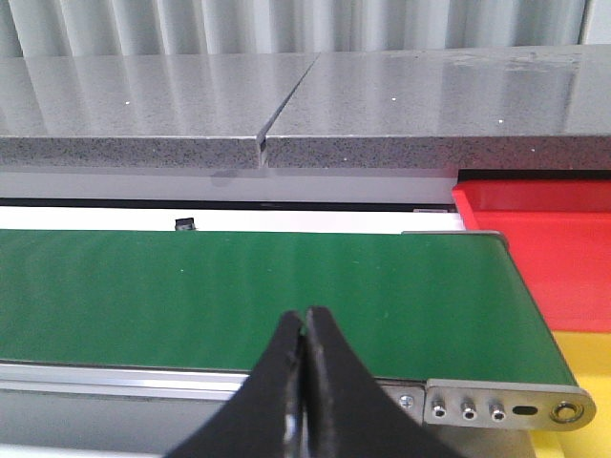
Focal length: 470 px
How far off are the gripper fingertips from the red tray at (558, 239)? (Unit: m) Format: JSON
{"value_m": 0.450}
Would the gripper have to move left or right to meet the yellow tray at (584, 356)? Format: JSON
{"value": "right"}
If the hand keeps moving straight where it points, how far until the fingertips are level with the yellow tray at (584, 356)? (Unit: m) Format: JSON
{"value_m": 0.174}
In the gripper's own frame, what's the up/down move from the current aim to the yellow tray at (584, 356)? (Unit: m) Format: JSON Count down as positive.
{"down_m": 0.132}
